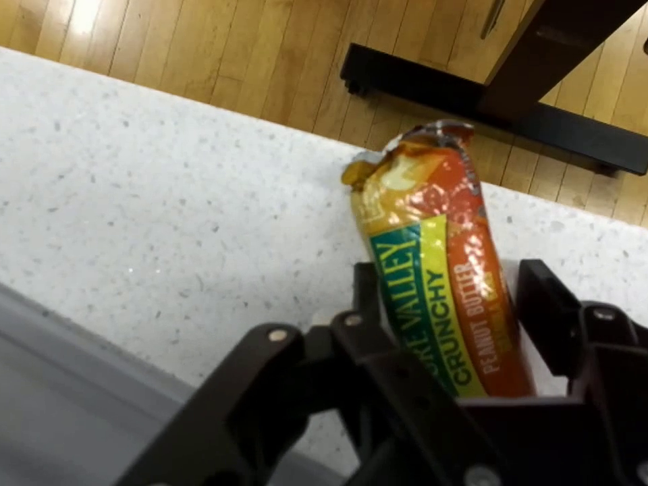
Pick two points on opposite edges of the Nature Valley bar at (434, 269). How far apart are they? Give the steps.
Actual span ~ 3.7 cm
Edges: (378, 283), (497, 255)
Span in the image = sqrt((497 - 378)**2 + (283 - 255)**2) = 122 px
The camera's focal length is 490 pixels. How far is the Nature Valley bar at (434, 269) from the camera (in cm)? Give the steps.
Depth = focal length * actual span / span in the image = 490 * 3.7 / 122 = 14.9 cm
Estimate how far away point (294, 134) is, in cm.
18.4
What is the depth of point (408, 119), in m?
0.981
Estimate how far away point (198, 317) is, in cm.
18.3
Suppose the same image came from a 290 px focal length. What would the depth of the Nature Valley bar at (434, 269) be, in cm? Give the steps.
Depth = focal length * actual span / span in the image = 290 * 3.7 / 122 = 8.8 cm
